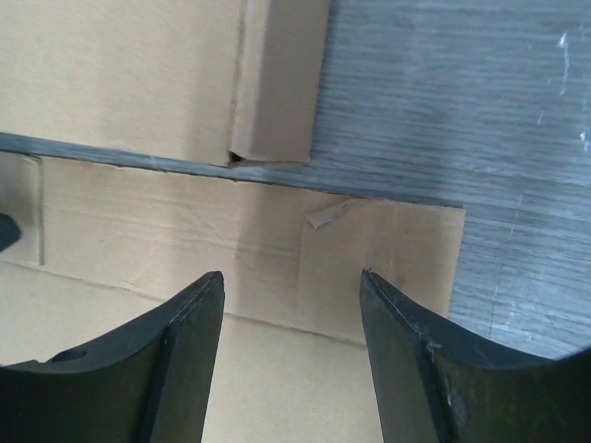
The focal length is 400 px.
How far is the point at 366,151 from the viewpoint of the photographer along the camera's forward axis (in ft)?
0.489

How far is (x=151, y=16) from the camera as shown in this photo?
0.101 m

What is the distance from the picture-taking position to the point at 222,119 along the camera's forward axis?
0.099 m

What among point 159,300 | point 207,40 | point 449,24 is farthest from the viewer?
point 159,300

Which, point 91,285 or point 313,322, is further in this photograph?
point 91,285

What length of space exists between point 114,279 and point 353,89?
141 mm

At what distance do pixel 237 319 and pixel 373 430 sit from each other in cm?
7.4

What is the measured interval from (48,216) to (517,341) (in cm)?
21.7

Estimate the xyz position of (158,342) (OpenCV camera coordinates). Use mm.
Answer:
(-29, 26, 83)

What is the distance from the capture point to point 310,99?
5.49 inches

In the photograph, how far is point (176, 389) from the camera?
0.091m

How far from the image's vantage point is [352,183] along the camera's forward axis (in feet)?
0.499

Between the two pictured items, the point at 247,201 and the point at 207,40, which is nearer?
the point at 207,40

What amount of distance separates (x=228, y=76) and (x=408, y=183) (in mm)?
79

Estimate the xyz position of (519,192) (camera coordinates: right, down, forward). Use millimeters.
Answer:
(77, -10, 136)

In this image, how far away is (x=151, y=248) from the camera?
0.596 ft

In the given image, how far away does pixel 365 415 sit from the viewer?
16.3cm

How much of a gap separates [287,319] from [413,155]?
0.084 metres

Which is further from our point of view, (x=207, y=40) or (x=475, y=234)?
(x=475, y=234)

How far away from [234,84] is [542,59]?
10.3 centimetres

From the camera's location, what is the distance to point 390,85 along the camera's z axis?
5.65 inches

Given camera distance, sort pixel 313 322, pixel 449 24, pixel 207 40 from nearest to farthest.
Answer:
pixel 207 40
pixel 449 24
pixel 313 322

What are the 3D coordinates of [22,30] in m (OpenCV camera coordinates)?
(-0.078, -0.054, 0.113)
